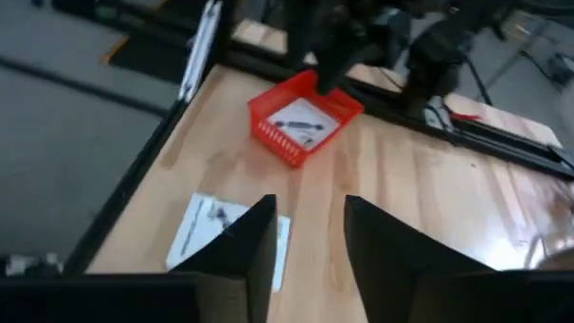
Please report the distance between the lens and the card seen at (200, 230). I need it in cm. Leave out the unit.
32.4
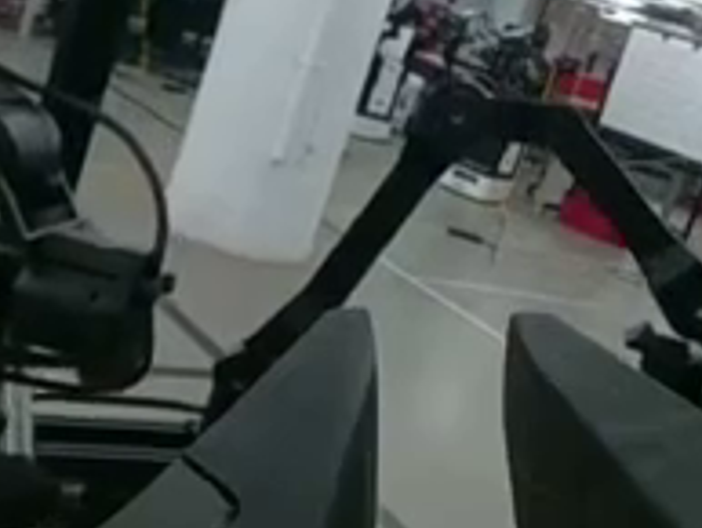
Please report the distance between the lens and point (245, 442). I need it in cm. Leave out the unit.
7.9
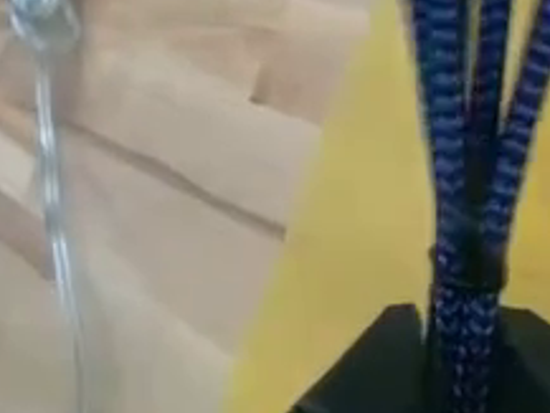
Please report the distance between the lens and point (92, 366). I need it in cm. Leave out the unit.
36.1
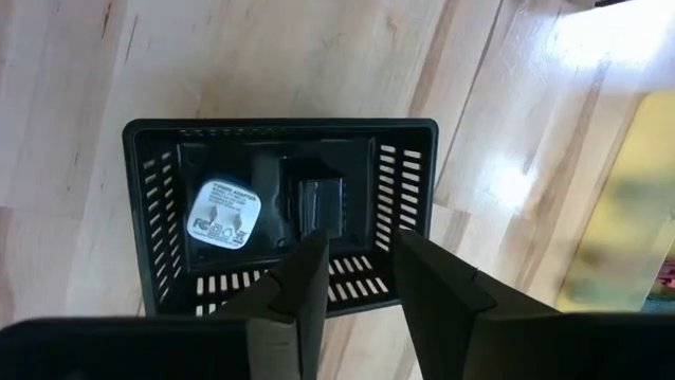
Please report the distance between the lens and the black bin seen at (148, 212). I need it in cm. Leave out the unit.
16.1
